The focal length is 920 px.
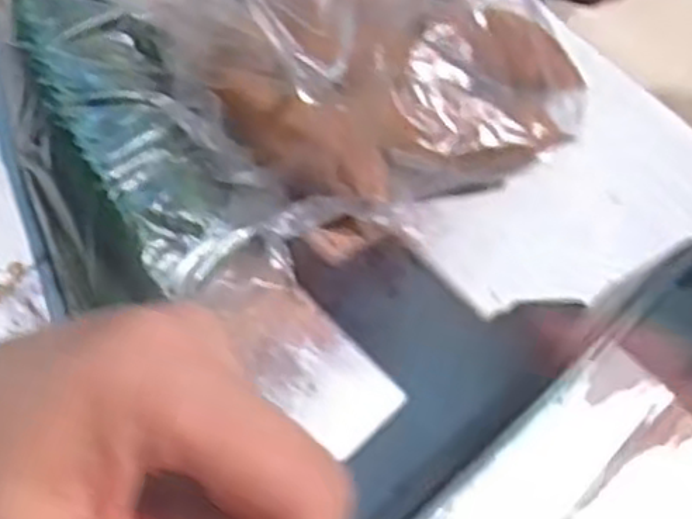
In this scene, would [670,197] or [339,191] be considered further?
[670,197]

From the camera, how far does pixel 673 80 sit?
1.83 meters

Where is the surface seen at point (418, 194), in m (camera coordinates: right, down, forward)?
(0.046, -0.046, 0.703)

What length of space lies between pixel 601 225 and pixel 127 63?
1.231 feet

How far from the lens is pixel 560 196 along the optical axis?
2.462 feet

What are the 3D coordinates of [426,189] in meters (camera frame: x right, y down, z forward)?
(0.052, -0.050, 0.698)

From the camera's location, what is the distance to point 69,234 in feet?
2.03

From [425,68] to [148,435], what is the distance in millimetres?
544

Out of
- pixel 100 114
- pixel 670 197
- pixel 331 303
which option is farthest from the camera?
pixel 670 197

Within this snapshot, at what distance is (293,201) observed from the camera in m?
0.65

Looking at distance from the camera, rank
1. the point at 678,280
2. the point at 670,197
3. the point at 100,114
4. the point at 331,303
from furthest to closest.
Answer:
the point at 670,197 → the point at 331,303 → the point at 100,114 → the point at 678,280

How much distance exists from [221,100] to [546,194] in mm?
257

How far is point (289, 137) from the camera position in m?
0.66

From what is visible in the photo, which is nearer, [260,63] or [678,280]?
[678,280]

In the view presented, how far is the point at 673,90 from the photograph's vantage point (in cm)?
183.1

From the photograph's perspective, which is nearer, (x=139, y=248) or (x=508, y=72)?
(x=139, y=248)

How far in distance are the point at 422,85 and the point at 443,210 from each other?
108 millimetres

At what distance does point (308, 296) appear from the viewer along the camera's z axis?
2.222 ft

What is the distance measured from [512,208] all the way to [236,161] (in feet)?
0.71

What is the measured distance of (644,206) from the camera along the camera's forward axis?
768 millimetres

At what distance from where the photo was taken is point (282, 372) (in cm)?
66.5

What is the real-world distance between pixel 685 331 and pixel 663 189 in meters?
0.24

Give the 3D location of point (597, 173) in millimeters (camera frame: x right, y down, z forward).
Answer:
(180, -63, 765)
